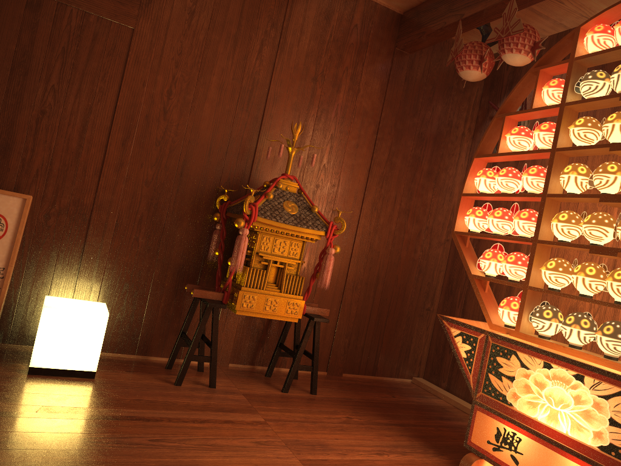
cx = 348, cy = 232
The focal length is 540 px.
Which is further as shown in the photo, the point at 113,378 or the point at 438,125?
the point at 438,125

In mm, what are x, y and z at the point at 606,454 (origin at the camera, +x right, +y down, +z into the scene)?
(908, 776, 1882)

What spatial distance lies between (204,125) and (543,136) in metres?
1.88

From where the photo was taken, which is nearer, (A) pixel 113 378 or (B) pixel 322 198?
(A) pixel 113 378

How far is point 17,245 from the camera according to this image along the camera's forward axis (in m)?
2.64

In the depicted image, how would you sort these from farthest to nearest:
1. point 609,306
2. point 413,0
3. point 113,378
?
point 413,0, point 113,378, point 609,306

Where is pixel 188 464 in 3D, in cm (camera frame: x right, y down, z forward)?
(-56, 81, 188)

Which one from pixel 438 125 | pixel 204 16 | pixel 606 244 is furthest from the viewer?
pixel 438 125

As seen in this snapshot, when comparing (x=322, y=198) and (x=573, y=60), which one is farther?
(x=322, y=198)

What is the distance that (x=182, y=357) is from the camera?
317 centimetres

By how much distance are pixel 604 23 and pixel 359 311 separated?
2240mm

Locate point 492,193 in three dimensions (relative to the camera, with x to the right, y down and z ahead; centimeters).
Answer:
(81, -22, 302)

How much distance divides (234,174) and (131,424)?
1589mm

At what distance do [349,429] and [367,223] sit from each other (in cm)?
148

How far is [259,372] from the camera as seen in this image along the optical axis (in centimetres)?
330

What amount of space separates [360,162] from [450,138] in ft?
2.58

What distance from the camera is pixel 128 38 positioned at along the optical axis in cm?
292

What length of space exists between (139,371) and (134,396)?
15.8 inches

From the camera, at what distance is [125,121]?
294cm

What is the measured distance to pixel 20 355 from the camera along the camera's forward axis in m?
2.67

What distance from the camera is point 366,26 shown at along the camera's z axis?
3585 mm

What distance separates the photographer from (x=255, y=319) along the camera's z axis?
337cm

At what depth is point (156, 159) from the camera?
9.95ft
